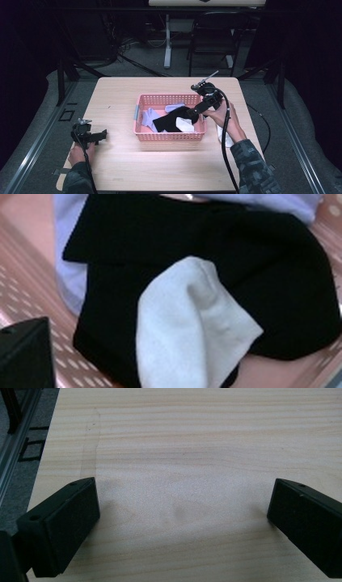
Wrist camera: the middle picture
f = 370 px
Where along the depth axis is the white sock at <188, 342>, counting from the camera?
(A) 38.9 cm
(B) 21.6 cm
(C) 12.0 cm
(B)
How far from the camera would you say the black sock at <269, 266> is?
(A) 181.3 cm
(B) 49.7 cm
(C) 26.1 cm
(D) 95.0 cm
(C)
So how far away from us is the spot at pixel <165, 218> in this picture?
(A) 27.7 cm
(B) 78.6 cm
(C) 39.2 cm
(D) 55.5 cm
(A)
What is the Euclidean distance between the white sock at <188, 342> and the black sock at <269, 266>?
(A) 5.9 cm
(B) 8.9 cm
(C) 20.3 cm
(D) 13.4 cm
(B)
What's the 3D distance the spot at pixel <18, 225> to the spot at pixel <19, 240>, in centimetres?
1.4 cm.
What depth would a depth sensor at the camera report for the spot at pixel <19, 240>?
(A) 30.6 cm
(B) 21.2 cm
(A)
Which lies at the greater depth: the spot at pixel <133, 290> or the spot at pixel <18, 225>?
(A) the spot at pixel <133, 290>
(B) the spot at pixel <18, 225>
(B)
